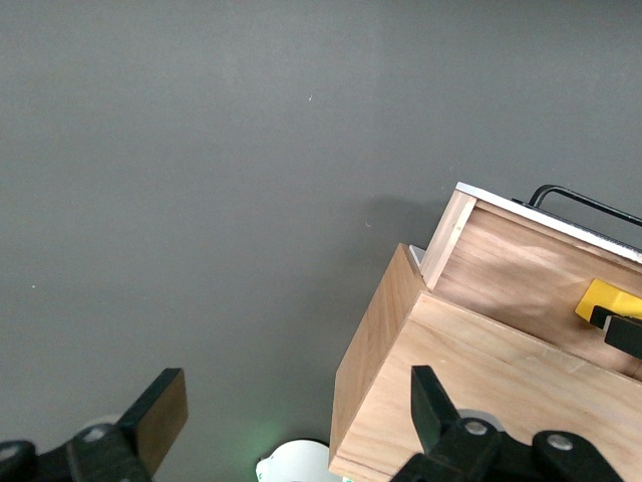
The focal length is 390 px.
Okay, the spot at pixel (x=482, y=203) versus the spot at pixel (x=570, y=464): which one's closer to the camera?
spot at pixel (x=570, y=464)
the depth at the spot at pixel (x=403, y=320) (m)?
0.418
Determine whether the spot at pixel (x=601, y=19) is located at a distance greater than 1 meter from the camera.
no
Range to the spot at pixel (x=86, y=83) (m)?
0.576
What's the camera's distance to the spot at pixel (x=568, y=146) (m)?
0.547
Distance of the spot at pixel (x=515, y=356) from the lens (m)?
0.406
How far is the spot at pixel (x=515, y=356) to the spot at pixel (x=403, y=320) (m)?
0.122
